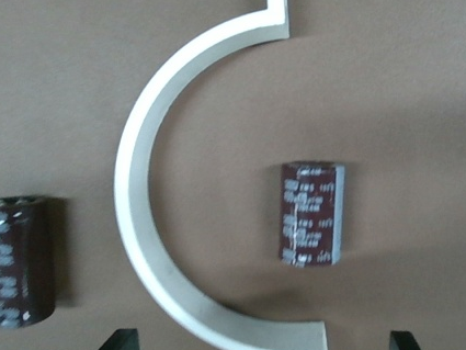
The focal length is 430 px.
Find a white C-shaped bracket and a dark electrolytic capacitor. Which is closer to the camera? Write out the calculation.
White C-shaped bracket: at (279, 342), depth ~ 21.4 cm
Dark electrolytic capacitor: at (313, 183), depth ~ 18.9 cm
Compare the depths: 18.9 < 21.4
Closer: dark electrolytic capacitor
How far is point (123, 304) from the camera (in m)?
0.233
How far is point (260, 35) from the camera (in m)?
0.194
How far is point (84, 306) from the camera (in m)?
0.234
